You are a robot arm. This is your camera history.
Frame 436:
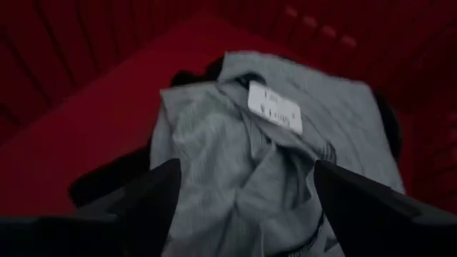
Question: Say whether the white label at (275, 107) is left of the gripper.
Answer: No

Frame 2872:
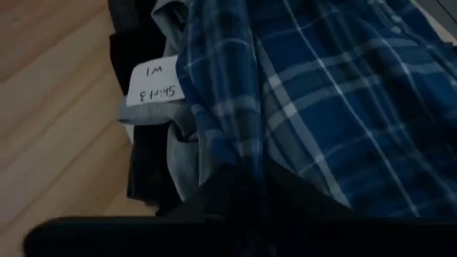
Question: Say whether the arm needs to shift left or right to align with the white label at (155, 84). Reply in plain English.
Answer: Left!

